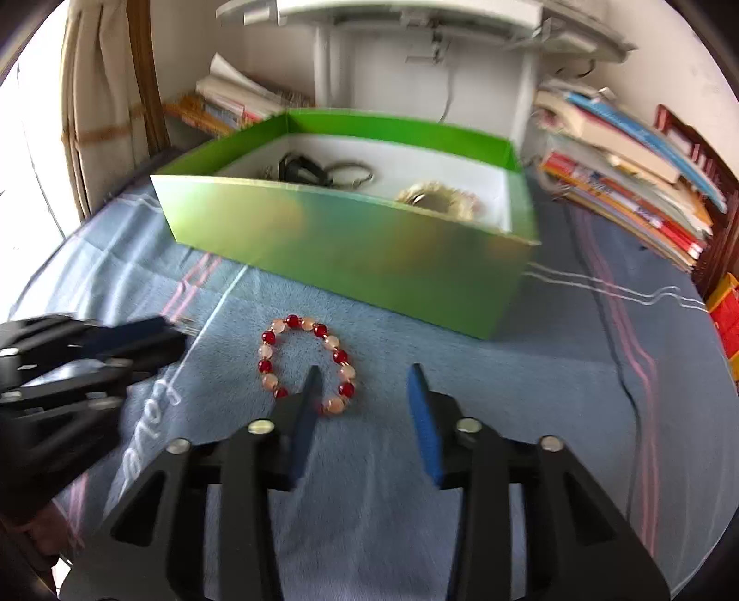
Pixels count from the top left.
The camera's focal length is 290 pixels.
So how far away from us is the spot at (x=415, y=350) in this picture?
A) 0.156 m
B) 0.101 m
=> A) 0.156 m
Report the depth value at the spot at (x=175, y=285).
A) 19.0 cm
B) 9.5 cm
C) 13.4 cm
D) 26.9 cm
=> A) 19.0 cm
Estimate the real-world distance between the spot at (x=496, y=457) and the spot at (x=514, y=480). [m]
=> 0.013 m
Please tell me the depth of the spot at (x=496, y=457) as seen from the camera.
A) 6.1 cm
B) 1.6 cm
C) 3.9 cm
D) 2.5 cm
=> A) 6.1 cm
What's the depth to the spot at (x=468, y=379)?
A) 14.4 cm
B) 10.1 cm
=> A) 14.4 cm
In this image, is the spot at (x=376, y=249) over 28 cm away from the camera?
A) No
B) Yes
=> A) No
